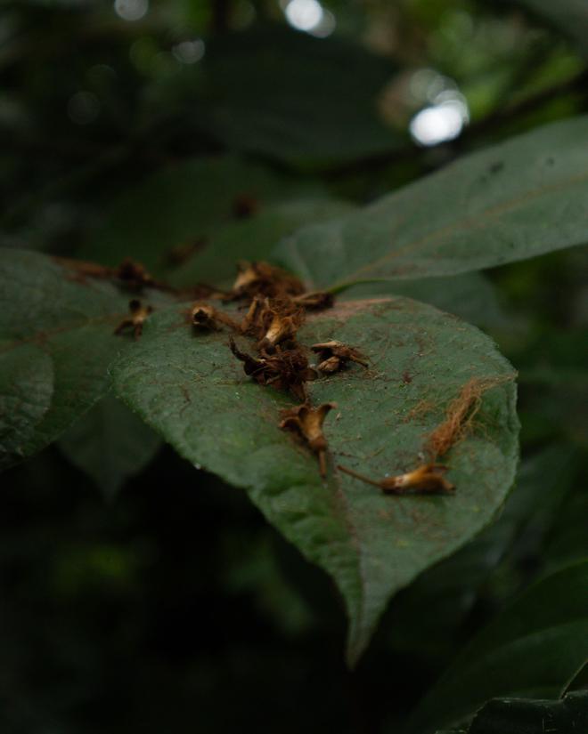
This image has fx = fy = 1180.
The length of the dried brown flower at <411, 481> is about 1.2 in.
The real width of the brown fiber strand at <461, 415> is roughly 0.3 in.
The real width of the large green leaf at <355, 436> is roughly 4.2 in.
